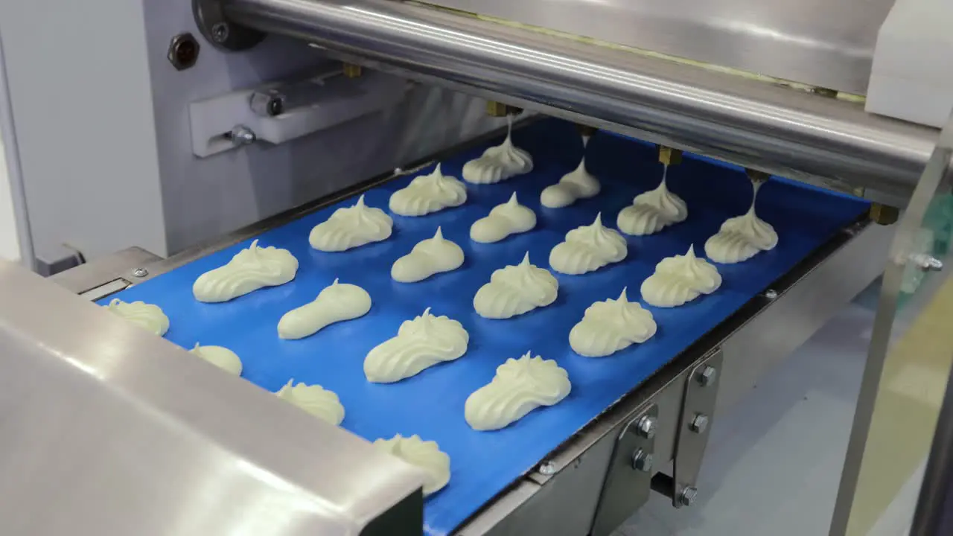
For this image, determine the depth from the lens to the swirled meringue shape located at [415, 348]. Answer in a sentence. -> The swirled meringue shape located at [415, 348] lies at roughly 115.8cm from the camera.
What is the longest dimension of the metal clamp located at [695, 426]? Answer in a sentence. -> Measured end to end, the metal clamp located at [695, 426] is approximately 13.3cm.
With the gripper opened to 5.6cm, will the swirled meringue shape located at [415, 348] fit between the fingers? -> yes
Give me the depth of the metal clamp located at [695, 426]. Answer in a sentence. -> The estimated depth of the metal clamp located at [695, 426] from the camera is 116.9cm.
